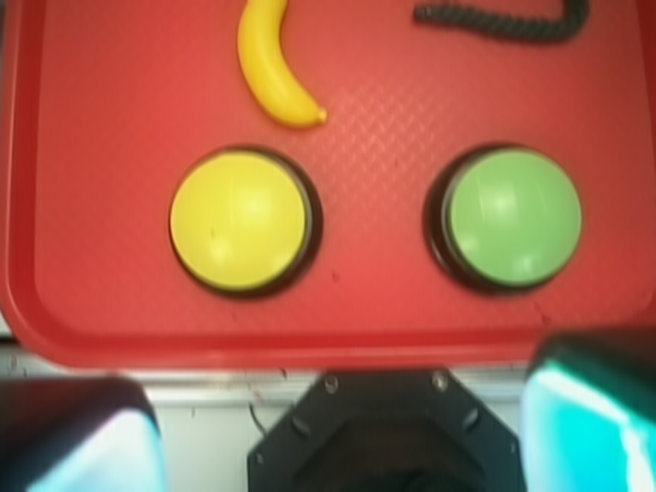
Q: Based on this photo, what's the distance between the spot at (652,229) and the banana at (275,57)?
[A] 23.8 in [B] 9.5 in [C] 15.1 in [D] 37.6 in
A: B
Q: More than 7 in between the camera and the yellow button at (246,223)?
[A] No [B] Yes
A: B
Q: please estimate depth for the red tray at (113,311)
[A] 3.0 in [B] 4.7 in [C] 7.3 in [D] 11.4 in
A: D
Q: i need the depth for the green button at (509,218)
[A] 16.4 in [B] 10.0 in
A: B
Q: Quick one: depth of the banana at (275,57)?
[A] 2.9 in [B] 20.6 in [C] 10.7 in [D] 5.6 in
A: C
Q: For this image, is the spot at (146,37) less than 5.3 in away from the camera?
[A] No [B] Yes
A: A
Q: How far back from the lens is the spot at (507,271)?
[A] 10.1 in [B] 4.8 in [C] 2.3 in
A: A
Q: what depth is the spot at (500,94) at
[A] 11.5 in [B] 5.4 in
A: A
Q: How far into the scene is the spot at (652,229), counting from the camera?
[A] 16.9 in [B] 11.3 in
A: B
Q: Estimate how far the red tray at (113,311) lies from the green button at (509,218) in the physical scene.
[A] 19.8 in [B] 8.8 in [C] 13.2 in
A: B
